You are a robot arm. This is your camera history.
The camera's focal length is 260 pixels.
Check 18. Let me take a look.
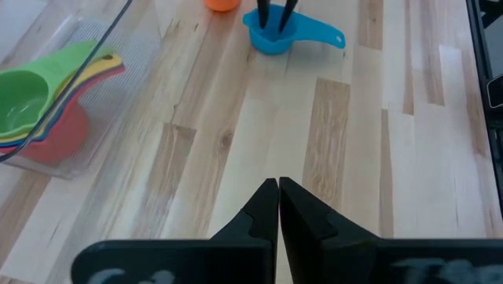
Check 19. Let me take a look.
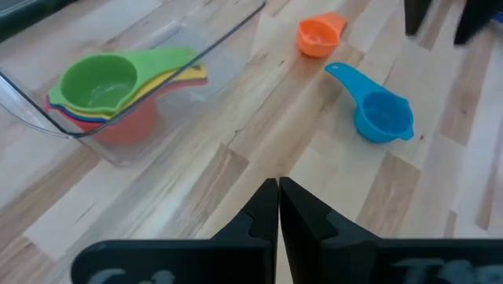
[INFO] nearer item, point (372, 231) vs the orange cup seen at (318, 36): point (372, 231)
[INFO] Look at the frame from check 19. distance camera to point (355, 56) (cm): 39.3
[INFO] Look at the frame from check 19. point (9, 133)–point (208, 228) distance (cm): 24.2
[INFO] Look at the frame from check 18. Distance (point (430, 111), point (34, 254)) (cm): 47.8
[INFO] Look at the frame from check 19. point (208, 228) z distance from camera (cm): 25.5
